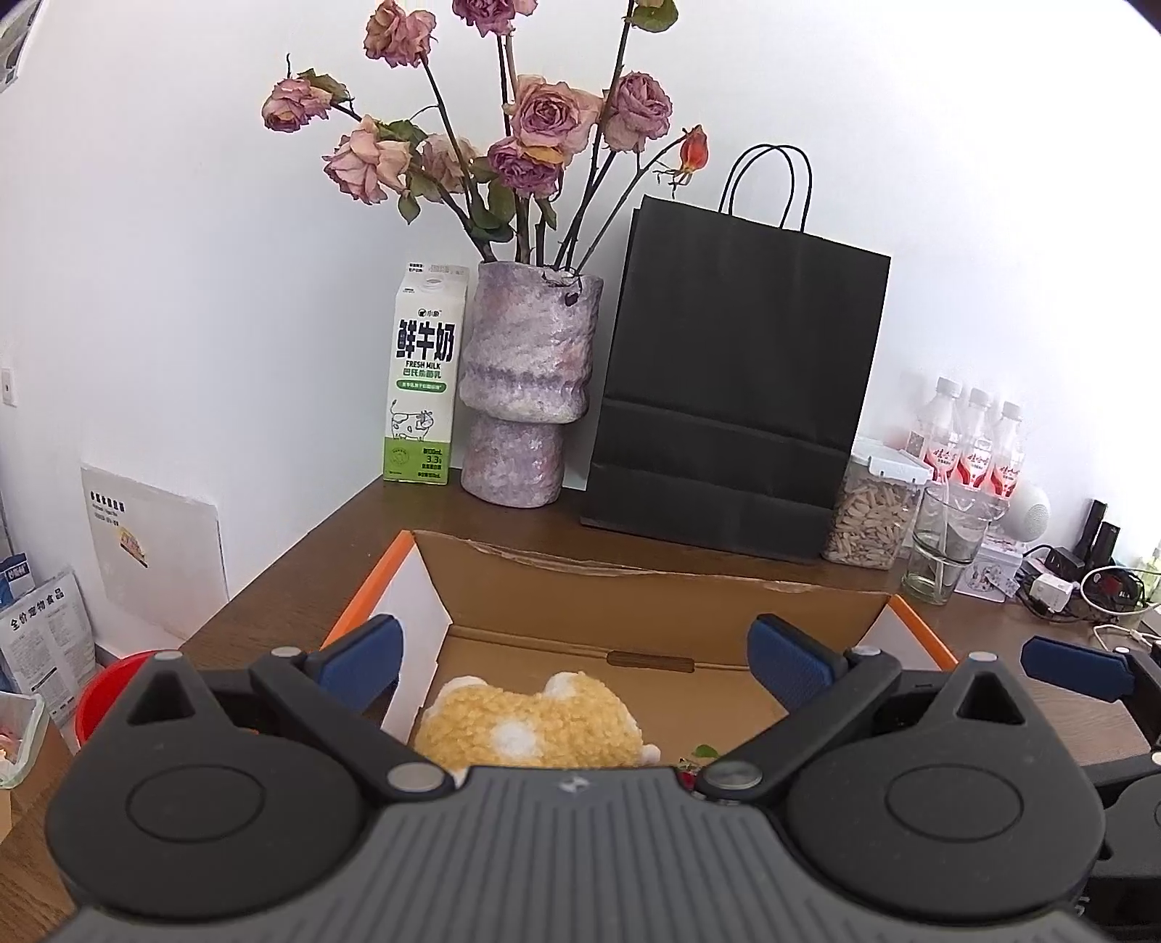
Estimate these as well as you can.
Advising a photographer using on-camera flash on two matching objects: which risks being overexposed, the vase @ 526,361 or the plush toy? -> the plush toy
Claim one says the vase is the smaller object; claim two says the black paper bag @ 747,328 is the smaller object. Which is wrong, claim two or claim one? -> claim two
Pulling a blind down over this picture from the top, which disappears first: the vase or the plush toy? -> the vase
